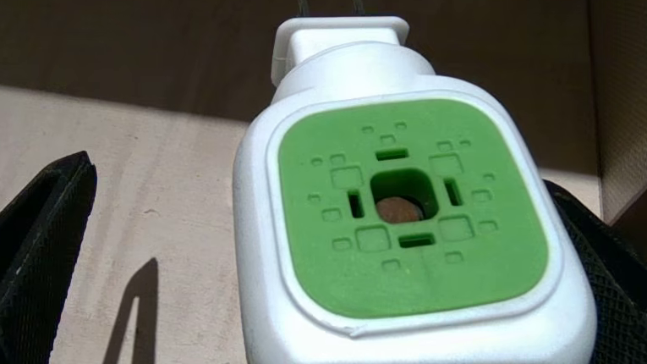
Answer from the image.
Q1. Give me the direct distance from the spot at pixel x=139, y=190 to the spot at pixel x=104, y=167. (Unit: metres) Format: JSON
A1. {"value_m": 0.017}

Q2. Give me the direct distance from the spot at pixel x=207, y=54 to the spot at pixel x=103, y=64. (Unit: metres) Format: JSON
A2. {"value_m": 0.040}

Q3. Give me the direct distance from the spot at pixel x=395, y=195 to the spot at pixel x=621, y=100. (Unit: metres) Format: JSON
A3. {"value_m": 0.125}

Q4. what is distance of the spot at pixel x=207, y=54 to the camera
(Unit: metres) Format: JSON
A4. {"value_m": 0.204}

Q5. Estimate the distance from the camera to the spot at pixel x=104, y=167. (Unit: metres) Format: JSON
A5. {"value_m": 0.172}

Q6. Which lies at the greater depth: the spot at pixel x=446, y=361 or the spot at pixel x=103, y=64? Format: JSON
A6. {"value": "spot at pixel x=103, y=64"}

